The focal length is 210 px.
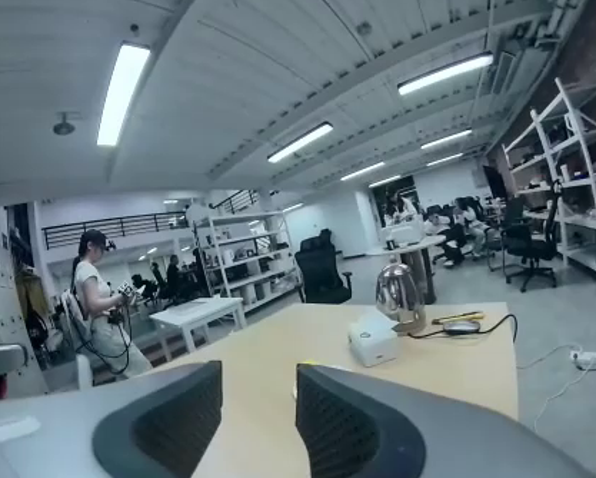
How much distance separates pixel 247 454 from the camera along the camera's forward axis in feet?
0.896

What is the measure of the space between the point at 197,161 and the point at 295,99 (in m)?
1.846

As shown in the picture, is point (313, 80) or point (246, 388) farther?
point (313, 80)

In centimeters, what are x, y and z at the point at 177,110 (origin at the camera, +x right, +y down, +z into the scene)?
(-126.5, -144.3, 195.9)

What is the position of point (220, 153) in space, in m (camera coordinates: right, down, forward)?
(-1.232, -1.421, 3.276)

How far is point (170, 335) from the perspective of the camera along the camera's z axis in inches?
109.28

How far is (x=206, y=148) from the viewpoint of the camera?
2.964 m

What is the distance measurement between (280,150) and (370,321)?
3073mm

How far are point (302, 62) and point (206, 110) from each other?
3.868 ft

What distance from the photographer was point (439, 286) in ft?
9.318

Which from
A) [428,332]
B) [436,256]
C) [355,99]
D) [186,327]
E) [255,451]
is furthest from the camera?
[436,256]

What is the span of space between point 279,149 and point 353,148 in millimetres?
1719

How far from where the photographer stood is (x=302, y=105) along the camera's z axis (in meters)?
2.603

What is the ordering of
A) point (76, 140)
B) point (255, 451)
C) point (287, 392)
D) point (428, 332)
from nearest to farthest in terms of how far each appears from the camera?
point (255, 451) → point (287, 392) → point (428, 332) → point (76, 140)

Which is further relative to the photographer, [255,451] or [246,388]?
[246,388]

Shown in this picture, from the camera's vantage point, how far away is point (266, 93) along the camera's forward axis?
2.230 m

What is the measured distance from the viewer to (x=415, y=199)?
498.0cm

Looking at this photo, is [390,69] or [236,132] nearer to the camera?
[390,69]

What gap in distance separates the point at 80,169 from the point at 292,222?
480.7cm

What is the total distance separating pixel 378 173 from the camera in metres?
5.170

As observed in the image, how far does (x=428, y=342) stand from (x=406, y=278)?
19.2 cm

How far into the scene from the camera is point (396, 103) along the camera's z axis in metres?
3.074

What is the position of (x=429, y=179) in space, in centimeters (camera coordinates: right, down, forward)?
(311.8, -140.8, 475.7)
